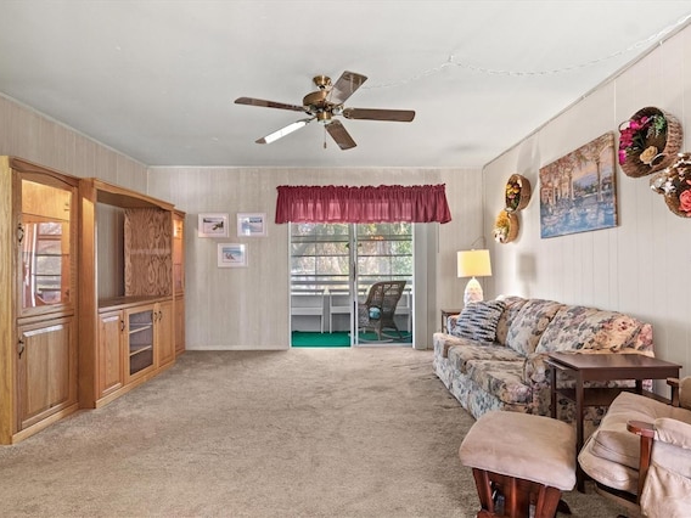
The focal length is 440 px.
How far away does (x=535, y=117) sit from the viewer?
4.17 m

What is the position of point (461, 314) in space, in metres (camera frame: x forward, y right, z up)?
(4.84, 1.28, -0.61)

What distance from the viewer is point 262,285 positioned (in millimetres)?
6227

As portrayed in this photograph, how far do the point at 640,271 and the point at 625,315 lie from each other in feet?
1.02

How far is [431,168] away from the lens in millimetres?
6277

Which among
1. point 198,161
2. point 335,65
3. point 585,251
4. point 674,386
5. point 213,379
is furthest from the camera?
point 198,161

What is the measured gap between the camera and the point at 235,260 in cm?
622

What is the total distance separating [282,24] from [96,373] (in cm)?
315

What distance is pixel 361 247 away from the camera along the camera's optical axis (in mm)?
6673

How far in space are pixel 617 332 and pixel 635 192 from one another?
3.20 ft

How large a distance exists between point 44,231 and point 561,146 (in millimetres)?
4454

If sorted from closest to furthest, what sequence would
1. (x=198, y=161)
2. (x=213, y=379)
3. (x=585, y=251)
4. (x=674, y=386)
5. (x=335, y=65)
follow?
(x=674, y=386), (x=335, y=65), (x=585, y=251), (x=213, y=379), (x=198, y=161)

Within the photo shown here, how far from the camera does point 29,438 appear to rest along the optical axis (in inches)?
121

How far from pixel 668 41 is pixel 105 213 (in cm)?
546

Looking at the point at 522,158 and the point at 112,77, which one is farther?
the point at 522,158

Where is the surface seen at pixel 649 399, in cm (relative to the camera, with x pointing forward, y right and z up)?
(223, 154, -71)

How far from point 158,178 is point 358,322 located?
11.8ft

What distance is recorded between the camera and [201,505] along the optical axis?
2.22m

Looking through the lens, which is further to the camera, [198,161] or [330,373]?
[198,161]

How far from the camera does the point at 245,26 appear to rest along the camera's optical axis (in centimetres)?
255

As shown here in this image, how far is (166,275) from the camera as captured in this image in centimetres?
543

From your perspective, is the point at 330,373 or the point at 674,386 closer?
the point at 674,386

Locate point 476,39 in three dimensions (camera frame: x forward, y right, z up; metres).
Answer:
(2.72, 0.81, 1.36)
